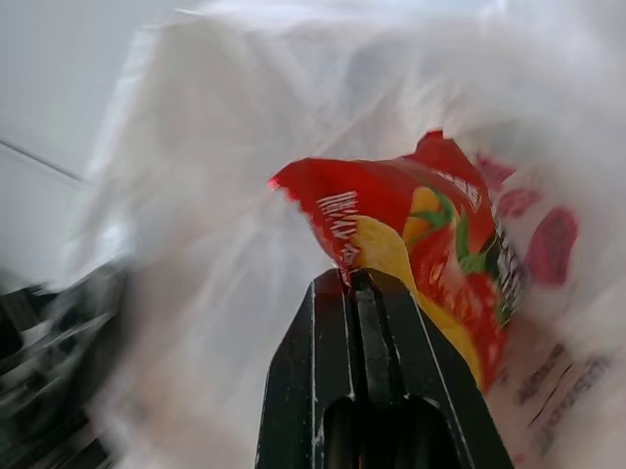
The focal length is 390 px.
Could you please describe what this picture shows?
A black gripper is holding or touching a crumpled red and yellow packet over a whitish plastic bag with pink markings, with a blurry dark object at the lower left.
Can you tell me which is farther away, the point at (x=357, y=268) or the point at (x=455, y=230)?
The point at (x=455, y=230), I'd say.
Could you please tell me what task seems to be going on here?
Gripping a crumpled wrapper
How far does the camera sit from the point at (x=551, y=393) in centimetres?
Roughly 18.6 centimetres from the viewpoint.
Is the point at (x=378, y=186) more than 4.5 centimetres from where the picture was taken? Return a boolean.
true
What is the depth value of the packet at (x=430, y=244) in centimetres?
Roughly 12.8 centimetres.
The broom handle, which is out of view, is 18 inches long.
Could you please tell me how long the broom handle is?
18 inches
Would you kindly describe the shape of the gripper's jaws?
The jaws are long and taper towards a narrow tip.
